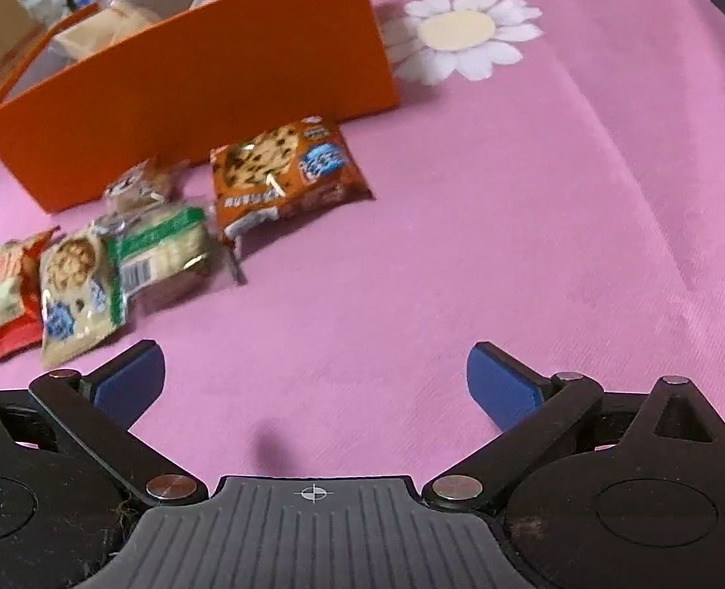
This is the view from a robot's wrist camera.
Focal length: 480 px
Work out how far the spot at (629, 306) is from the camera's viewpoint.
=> 7.0 inches, roughly.
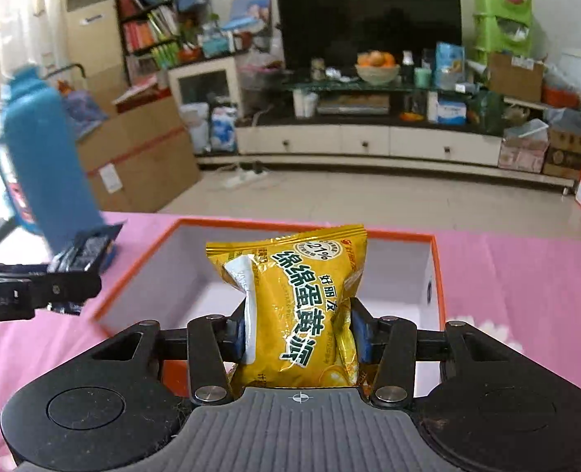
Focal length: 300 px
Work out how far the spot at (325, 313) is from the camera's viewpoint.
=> 4.4 inches, roughly.
